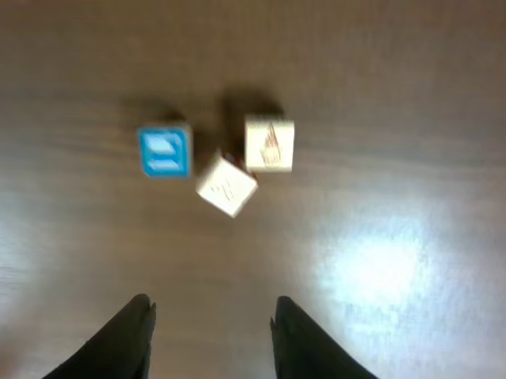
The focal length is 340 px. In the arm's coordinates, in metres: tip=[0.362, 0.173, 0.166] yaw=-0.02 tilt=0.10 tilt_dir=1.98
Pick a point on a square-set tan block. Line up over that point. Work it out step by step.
Square-set tan block: pixel (269, 144)
Where the gripper would land: (220, 168)
Error right in the picture ≈ 0.032 m
Error up in the picture ≈ 0.017 m
Picture right, in the arm's axes = (cos(yaw), sin(yaw)) = (cos(-0.02), sin(-0.02)) = (1.000, -0.020)
Picture up, in the arm's axes = (-sin(yaw), cos(yaw)) = (0.020, 1.000)
Move = error right × picture right + error up × picture up = 0.032 × (1.000, -0.020) + 0.017 × (0.020, 1.000) = (0.032, 0.016) m
New position = tip + move = (0.362, 0.173) + (0.032, 0.016) = (0.394, 0.189) m
Length of the move = √(0.032² + 0.016²) = 0.036 m
Lined up to begin with (within 0.02 m)? 0.036 ≥ 0.02, so no
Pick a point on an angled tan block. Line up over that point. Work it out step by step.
Angled tan block: pixel (225, 186)
Where the gripper would land: (220, 168)
Error right in the picture ≈ 0.003 m
Error up in the picture ≈ -0.014 m
Picture right, in the arm's axes = (cos(yaw), sin(yaw)) = (cos(-0.02), sin(-0.02)) = (1.000, -0.020)
Picture up, in the arm's axes = (-sin(yaw), cos(yaw)) = (0.020, 1.000)
Move = error right × picture right + error up × picture up = 0.003 × (1.000, -0.020) + (-0.014) × (0.020, 1.000) = (0.003, -0.014) m
New position = tip + move = (0.362, 0.173) + (0.003, -0.014) = (0.365, 0.159) m
Length of the move = √(0.003² + (-0.014)²) = 0.014 m
Lined up to begin with (within 0.02 m)? 0.014 < 0.02, so yes
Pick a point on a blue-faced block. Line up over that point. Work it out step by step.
Blue-faced block: pixel (163, 153)
Where the gripper would land: (220, 168)
Error right in the picture ≈ -0.038 m
Error up in the picture ≈ 0.010 m
Picture right, in the arm's axes = (cos(yaw), sin(yaw)) = (cos(-0.02), sin(-0.02)) = (1.000, -0.020)
Picture up, in the arm's axes = (-sin(yaw), cos(yaw)) = (0.020, 1.000)
Move = error right × picture right + error up × picture up = -0.038 × (1.000, -0.020) + 0.010 × (0.020, 1.000) = (-0.038, 0.011) m
New position = tip + move = (0.362, 0.173) + (-0.038, 0.011) = (0.324, 0.184) m
Length of the move = √((-0.038)² + 0.011²) = 0.040 m
Lined up to begin with (within 0.02 m)? 0.040 ≥ 0.02, so no
